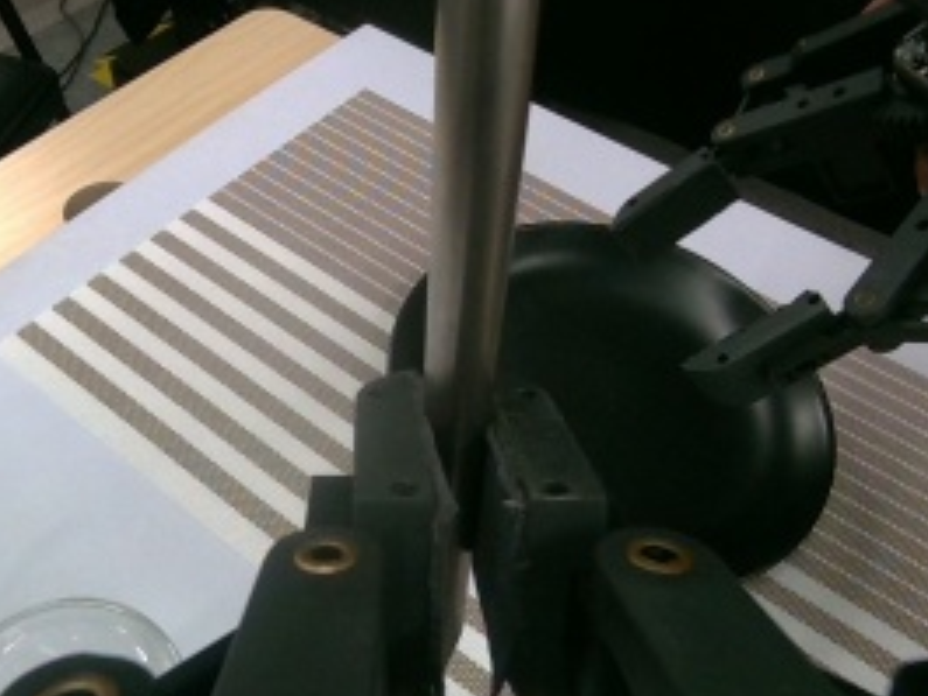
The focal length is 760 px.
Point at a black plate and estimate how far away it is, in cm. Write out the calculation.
Pixel: (712, 470)
Opposite edges: (546, 226), (789, 547)
Size in pixels = sqrt((789 - 546)^2 + (547 - 226)^2) = 403 px
Physical size: about 20.0 cm
Distance from the camera = focal length * physical size / size in pixels = 760 * 20.0 / 403 = 37.7 cm
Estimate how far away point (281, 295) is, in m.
0.412
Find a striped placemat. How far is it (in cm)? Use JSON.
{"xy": [208, 351], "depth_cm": 38.8}
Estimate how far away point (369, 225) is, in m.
0.446
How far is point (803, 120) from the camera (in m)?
0.227
